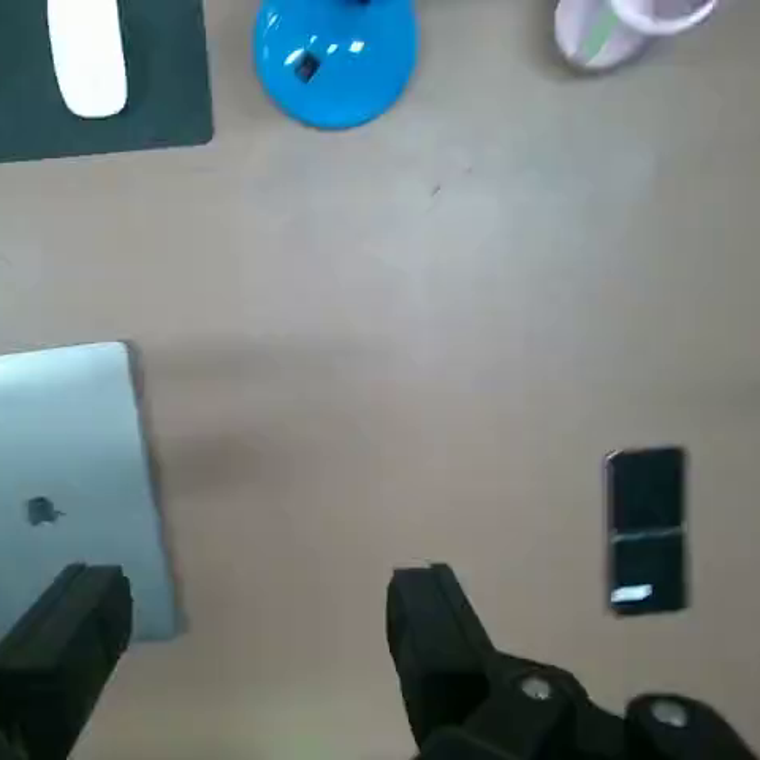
**Question:** To list the silver laptop after the black phone when naming things across the image from one edge to the other, which edge, left or right, do you begin at?
**Answer:** right

**Question:** A tight bounding box around the silver laptop must grow to also include the black phone. Which side edge has to be pushed outward, the right or left one?
**Answer:** right

